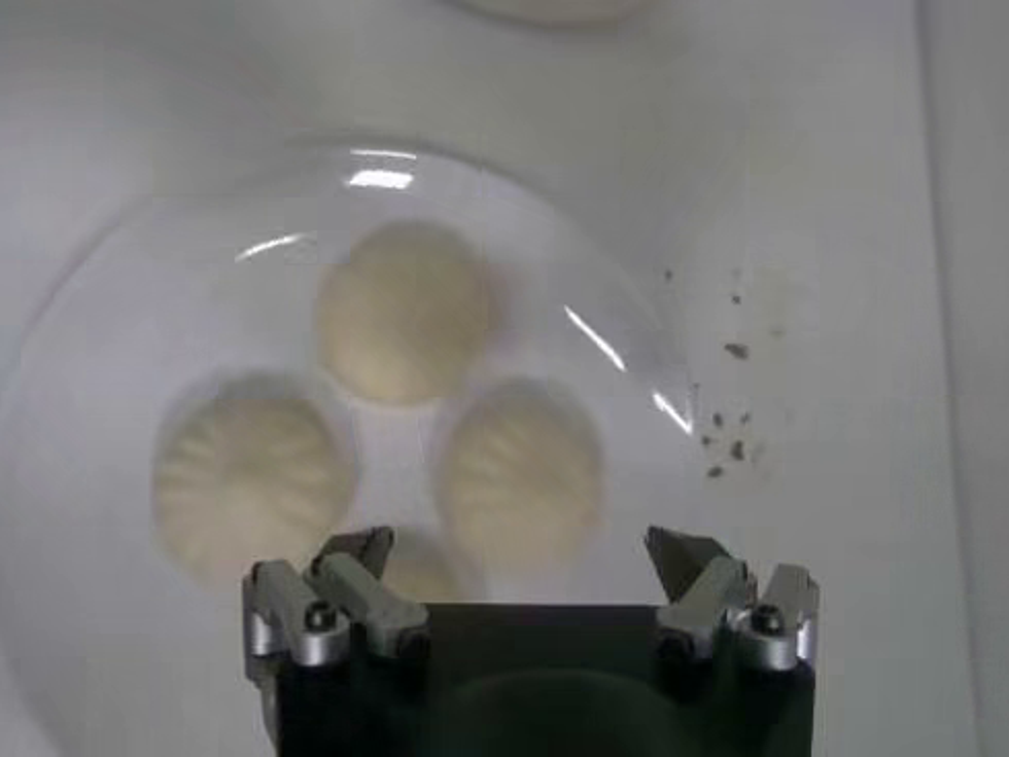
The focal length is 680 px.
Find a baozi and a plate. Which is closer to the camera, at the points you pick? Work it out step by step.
Baozi: at (522, 474), depth: about 32.6 cm
Plate: at (73, 393), depth: about 28.2 cm
Compare the depths: 28.2 < 32.6
Closer: plate
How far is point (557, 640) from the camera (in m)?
0.15
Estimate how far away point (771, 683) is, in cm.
14.0
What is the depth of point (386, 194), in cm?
31.0
